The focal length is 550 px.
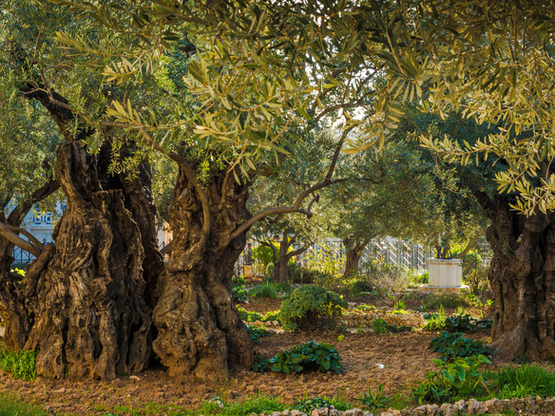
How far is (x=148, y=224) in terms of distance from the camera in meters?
7.55

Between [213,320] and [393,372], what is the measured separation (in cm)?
229

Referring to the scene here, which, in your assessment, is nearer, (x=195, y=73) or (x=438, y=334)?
(x=195, y=73)

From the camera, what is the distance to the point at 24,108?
22.0 feet

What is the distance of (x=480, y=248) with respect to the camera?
16.7 meters

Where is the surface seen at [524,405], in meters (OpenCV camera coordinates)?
(2.45, 1.96, 5.42)

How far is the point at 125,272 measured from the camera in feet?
22.6

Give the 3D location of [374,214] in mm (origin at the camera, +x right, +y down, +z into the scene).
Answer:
(1568, 100, 8855)

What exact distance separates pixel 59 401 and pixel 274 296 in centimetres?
867

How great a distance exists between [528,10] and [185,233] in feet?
17.8

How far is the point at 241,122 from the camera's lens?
2.05 m

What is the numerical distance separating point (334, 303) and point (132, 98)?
5426 mm

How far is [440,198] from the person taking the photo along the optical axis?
25.2ft

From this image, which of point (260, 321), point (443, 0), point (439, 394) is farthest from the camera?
point (260, 321)

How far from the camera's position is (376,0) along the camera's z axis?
1.85 meters

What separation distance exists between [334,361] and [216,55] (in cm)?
548

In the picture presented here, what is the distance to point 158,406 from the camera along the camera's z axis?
17.5 feet

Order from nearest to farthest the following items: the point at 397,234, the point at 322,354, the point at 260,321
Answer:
the point at 322,354
the point at 260,321
the point at 397,234

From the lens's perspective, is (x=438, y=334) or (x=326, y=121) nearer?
(x=326, y=121)

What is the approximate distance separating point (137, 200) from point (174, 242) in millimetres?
891

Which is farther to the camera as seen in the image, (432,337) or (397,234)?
(397,234)

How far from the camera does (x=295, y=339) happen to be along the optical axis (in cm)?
899

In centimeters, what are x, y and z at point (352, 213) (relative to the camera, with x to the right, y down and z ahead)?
(178, 13, 1315)
